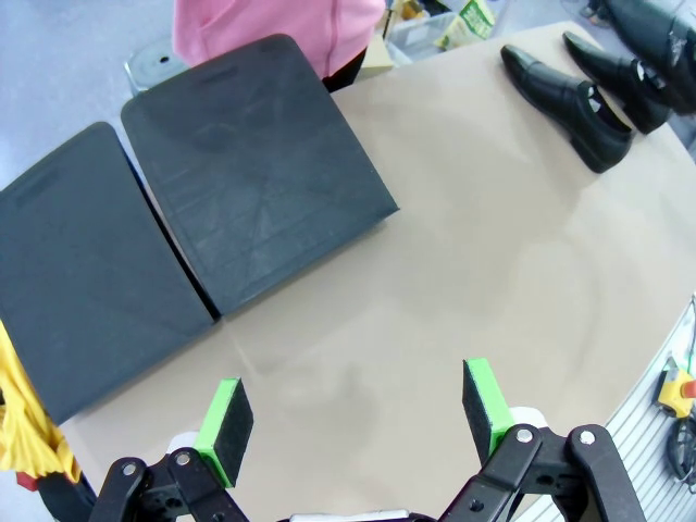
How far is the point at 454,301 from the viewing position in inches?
18.08

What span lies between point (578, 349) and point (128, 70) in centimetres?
157.6

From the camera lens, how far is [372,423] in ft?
1.336

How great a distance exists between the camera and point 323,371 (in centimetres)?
41.8

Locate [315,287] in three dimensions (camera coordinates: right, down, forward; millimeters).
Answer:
(-39, 23, 445)

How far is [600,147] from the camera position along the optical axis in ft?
1.652

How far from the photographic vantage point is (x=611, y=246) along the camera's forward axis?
51.7cm

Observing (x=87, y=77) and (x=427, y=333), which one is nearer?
(x=427, y=333)

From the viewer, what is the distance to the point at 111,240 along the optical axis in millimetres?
337

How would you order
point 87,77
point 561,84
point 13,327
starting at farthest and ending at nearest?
point 87,77
point 561,84
point 13,327

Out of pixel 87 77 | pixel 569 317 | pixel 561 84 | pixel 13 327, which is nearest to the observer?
pixel 13 327

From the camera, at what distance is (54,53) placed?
1554 mm

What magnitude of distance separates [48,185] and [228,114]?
8.26 inches

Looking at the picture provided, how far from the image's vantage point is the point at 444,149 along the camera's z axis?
0.524m

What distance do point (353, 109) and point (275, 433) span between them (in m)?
0.430

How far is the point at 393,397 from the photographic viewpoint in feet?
1.373

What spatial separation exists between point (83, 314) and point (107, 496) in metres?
0.321

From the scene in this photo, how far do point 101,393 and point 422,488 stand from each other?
355 millimetres

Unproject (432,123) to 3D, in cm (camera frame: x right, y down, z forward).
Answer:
(11.8, -20.7, 53.5)

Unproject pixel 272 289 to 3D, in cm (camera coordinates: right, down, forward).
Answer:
(-8.8, 2.5, 43.8)

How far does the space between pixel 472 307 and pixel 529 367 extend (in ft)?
0.351

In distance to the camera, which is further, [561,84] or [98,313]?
[561,84]

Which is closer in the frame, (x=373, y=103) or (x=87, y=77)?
(x=373, y=103)
